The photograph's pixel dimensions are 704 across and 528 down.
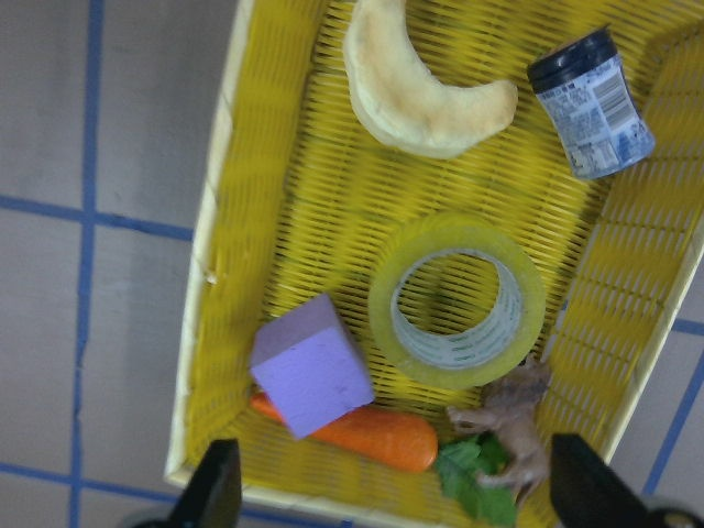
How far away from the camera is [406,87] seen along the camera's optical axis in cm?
29.8

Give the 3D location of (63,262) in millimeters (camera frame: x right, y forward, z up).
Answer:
(-218, 383, 3)

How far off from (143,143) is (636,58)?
1.089ft

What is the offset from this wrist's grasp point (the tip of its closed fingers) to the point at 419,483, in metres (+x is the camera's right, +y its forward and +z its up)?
(0.038, 0.225, -0.107)

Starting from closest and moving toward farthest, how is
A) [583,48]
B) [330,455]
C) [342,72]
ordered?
[583,48] → [342,72] → [330,455]

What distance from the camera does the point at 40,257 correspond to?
382 mm

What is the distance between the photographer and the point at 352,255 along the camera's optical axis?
14.55 inches

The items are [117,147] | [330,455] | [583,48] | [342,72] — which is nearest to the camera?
[583,48]

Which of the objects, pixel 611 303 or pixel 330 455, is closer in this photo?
pixel 611 303

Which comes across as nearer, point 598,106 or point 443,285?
point 598,106

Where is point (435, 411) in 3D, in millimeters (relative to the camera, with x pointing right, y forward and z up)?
(65, 407, -117)

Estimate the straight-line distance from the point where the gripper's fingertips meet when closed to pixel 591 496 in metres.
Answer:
0.060

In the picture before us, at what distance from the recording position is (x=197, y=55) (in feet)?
1.113

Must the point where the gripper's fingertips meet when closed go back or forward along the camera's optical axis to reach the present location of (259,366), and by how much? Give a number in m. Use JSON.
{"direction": "forward", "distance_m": 0.154}

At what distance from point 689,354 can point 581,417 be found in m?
0.115

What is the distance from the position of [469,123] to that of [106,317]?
0.991 feet

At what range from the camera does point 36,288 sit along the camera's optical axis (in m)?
0.390

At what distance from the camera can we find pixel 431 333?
0.384m

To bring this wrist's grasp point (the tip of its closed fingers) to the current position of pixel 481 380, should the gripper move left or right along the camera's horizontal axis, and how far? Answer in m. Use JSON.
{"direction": "right", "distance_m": 0.072}

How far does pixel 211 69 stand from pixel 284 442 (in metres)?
0.271

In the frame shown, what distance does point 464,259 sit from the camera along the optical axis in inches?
14.52

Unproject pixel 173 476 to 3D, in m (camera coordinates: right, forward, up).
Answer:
(-0.121, 0.342, -0.142)

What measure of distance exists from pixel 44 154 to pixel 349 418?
289 millimetres

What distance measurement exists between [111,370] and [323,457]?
0.183 meters

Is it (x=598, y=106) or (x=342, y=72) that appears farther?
(x=342, y=72)

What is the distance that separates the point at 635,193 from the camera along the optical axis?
0.331 m

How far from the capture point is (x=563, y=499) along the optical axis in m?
0.137
